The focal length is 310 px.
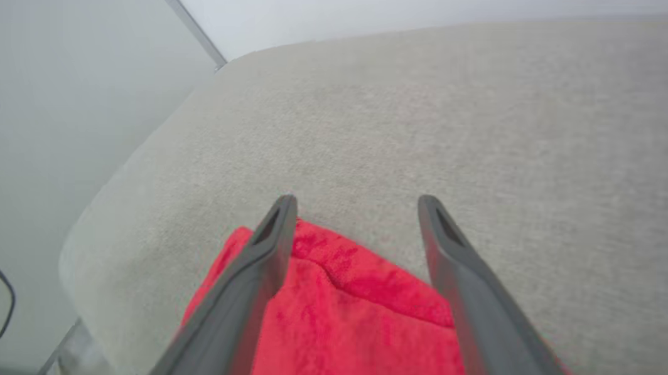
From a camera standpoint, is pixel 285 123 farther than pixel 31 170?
No

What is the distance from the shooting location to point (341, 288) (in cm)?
19.4

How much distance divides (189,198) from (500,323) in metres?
0.353

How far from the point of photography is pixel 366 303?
0.180m

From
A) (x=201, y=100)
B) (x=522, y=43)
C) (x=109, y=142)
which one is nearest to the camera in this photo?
(x=522, y=43)

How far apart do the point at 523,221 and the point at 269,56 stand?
52.6cm

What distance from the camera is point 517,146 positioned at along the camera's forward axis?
0.217m

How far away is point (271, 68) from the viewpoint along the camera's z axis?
0.513 meters

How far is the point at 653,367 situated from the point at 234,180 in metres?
0.344

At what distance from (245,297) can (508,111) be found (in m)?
0.251

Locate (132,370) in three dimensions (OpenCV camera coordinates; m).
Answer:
(-0.173, 0.158, 0.267)

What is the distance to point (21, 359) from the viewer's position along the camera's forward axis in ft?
2.597

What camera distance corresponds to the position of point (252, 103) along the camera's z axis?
1.470 ft

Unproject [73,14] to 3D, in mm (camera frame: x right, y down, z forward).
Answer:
(-654, -433, 773)

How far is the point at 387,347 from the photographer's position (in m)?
0.162

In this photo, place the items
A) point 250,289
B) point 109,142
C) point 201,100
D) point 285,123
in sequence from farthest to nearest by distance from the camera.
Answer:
point 109,142 → point 201,100 → point 285,123 → point 250,289

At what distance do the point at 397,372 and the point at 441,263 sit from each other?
10.2cm

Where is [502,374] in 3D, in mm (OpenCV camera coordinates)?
(32, 35, 54)

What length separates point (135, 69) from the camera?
0.896 m

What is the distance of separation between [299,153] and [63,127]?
0.789 m

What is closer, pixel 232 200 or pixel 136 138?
pixel 232 200

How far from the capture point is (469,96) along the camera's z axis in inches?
10.63

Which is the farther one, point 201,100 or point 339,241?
point 201,100
